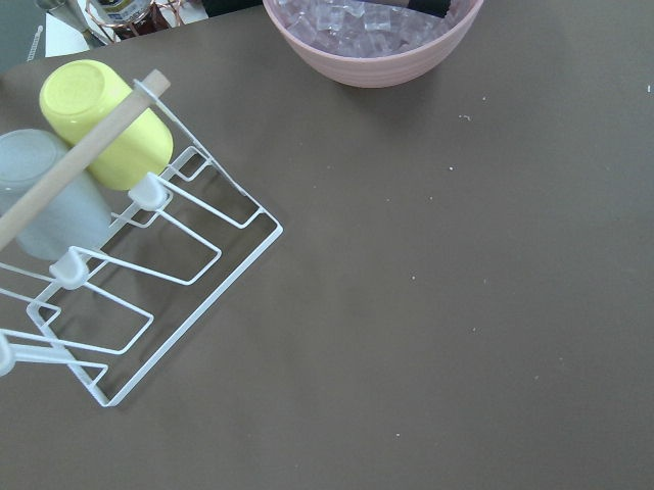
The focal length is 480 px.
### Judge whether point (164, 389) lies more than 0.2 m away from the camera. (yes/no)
Yes.

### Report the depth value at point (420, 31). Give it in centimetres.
45.0

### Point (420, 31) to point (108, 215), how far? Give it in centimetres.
32.8

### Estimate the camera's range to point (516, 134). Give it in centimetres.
44.1

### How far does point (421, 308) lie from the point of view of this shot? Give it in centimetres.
41.2

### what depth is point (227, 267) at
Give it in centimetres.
44.8

